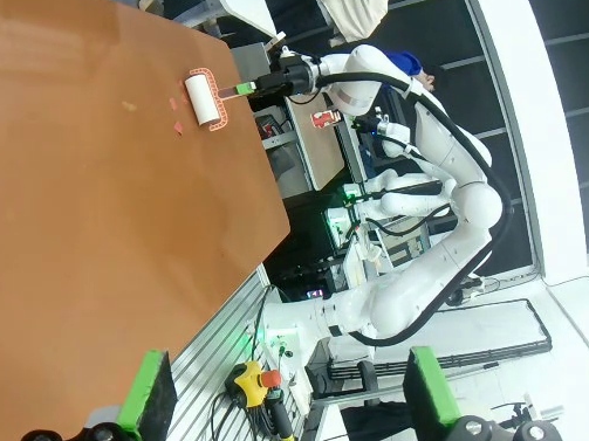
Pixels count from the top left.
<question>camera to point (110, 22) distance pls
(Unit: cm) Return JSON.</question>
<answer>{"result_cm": 61.7}</answer>
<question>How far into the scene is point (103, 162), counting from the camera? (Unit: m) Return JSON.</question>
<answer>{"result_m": 0.538}</answer>
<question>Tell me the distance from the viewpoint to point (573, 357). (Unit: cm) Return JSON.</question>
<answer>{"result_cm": 223.1}</answer>
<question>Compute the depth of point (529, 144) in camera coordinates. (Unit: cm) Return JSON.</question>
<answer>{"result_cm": 298.6}</answer>
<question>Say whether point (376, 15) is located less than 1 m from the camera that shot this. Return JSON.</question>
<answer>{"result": false}</answer>
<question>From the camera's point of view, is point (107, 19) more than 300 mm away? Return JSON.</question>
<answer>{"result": true}</answer>
